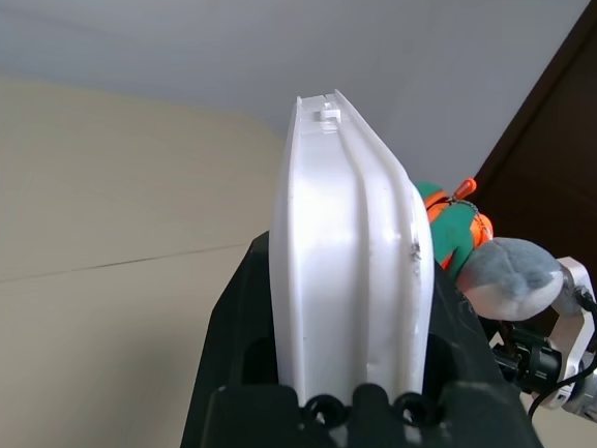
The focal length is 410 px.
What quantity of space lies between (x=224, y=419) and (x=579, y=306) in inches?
14.06

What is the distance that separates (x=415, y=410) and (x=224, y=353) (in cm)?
3.6

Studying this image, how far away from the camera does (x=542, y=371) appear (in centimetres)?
32.7

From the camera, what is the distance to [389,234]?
0.242 feet

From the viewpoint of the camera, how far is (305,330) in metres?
0.077

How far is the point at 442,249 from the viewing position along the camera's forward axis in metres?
0.324

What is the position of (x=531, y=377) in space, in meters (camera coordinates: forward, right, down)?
(0.328, 0.190, 0.125)

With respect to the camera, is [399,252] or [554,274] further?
[554,274]

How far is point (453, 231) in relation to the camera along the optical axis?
33.2 cm

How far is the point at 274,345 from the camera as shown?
3.20 inches

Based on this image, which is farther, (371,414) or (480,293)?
(480,293)

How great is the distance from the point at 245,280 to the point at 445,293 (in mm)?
44

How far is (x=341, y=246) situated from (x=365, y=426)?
0.098 ft

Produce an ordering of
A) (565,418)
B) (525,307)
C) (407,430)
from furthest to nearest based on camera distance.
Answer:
(565,418) → (525,307) → (407,430)

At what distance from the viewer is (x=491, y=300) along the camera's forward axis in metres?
0.305

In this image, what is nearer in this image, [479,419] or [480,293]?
[479,419]

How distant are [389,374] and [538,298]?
0.273m

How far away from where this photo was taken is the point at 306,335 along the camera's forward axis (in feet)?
0.252

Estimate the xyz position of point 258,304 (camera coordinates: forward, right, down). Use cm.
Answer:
(8.8, -0.9, 1.7)

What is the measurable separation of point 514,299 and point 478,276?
0.030m

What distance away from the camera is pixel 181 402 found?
0.363 metres

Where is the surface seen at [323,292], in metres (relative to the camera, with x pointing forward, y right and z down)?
(0.075, 0.005, 0.013)

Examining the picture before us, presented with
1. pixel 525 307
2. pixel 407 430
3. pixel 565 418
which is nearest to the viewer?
pixel 407 430
